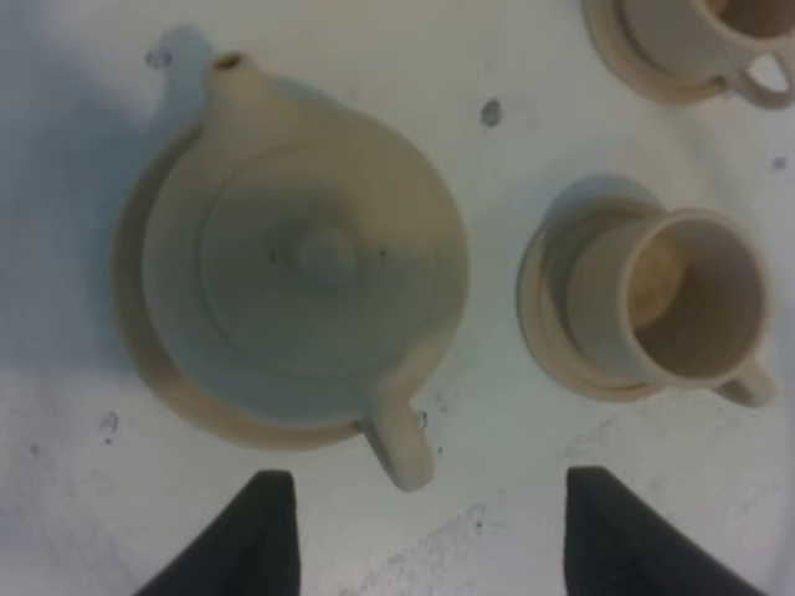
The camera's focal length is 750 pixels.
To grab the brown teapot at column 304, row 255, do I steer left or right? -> Left
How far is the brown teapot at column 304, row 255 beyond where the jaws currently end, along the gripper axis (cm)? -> 6.6 centimetres
